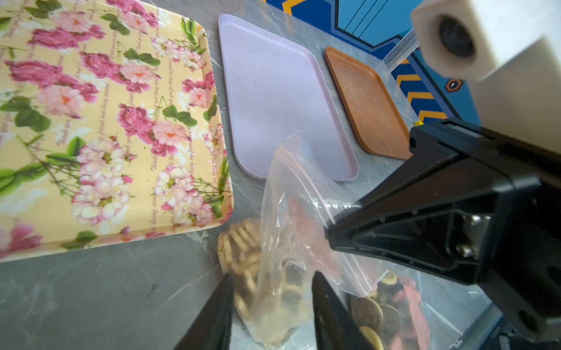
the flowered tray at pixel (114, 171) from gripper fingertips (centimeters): 16.9
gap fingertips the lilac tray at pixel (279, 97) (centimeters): 29.3
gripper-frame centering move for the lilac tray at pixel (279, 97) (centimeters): right: 0.9, up: 4.3
